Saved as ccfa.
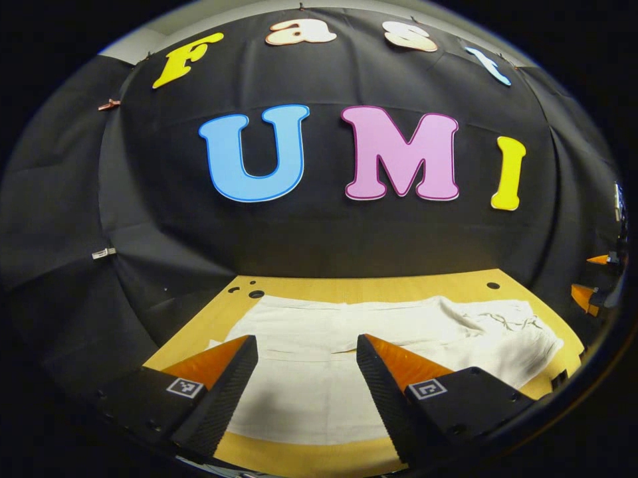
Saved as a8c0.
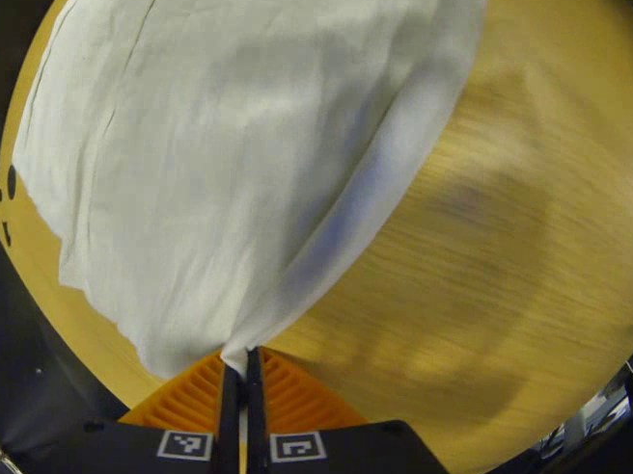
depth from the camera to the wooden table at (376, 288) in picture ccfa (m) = 0.667
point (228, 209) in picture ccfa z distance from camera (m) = 0.637
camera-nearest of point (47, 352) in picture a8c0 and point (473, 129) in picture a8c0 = point (473, 129) in picture a8c0
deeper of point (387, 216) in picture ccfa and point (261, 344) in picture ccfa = point (387, 216) in picture ccfa
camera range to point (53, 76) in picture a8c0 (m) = 0.189
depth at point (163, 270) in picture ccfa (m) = 0.693
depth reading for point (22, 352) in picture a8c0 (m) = 0.358
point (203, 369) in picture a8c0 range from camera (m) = 0.111
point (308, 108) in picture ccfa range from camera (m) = 0.485
